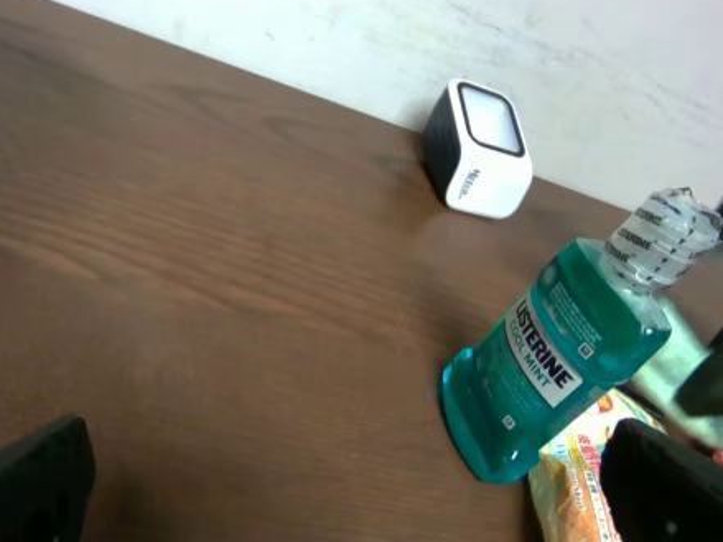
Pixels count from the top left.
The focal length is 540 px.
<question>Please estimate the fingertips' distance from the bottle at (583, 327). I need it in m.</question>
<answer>0.183 meters, roughly.</answer>
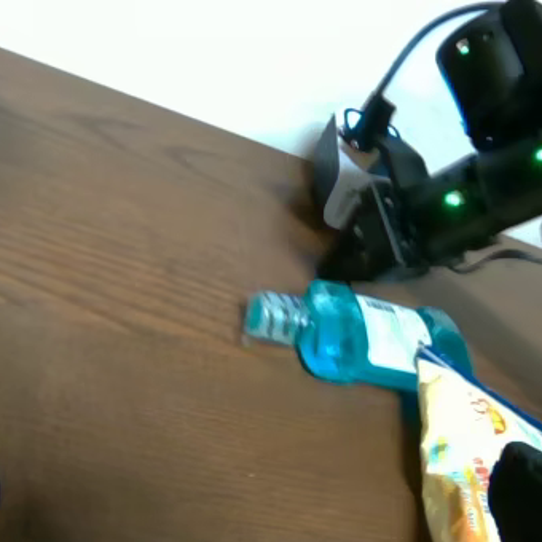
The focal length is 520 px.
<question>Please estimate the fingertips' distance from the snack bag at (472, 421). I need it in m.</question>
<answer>0.275 meters, roughly.</answer>
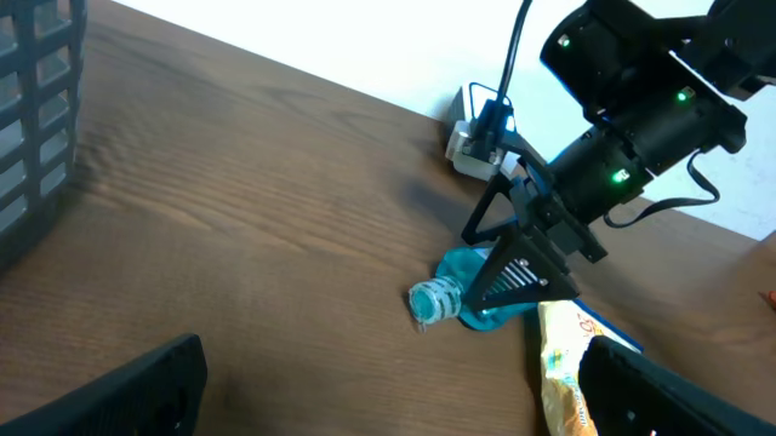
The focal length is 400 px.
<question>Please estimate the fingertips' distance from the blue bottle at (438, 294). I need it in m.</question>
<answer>0.211 meters, roughly.</answer>
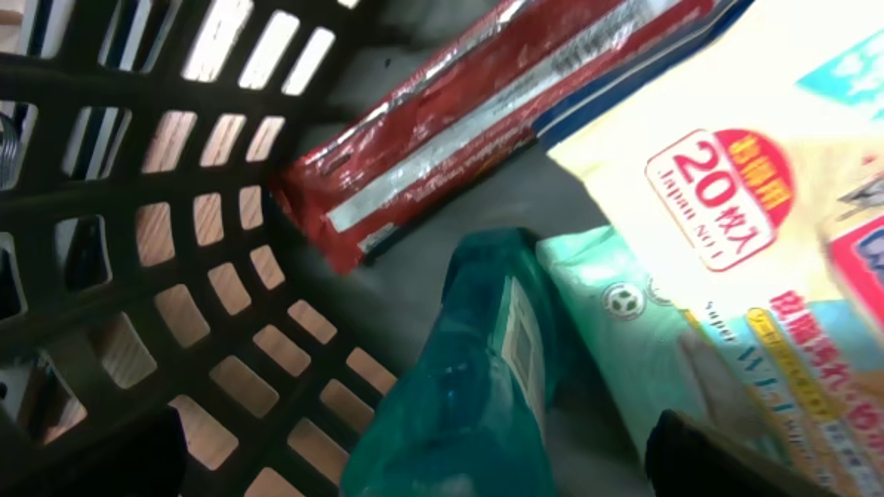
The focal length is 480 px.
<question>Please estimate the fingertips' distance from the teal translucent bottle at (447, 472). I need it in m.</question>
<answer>0.022 meters, roughly.</answer>
